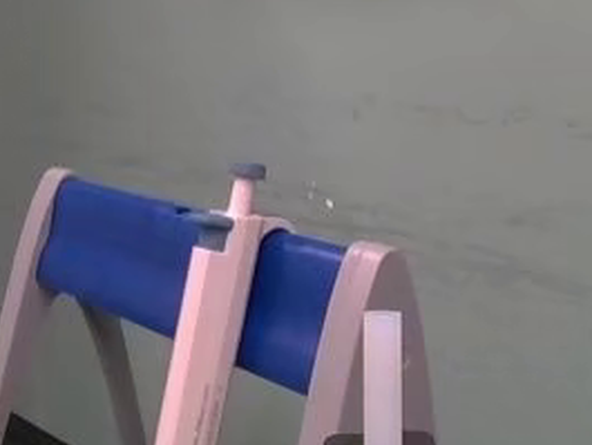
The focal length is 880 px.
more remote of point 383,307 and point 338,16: Point 338,16
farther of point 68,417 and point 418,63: Point 68,417
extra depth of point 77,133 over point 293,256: 78.1 cm
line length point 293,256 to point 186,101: 65.3 cm
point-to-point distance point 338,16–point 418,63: 10.9 cm
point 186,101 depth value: 104.3 cm
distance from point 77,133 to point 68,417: 42.5 cm
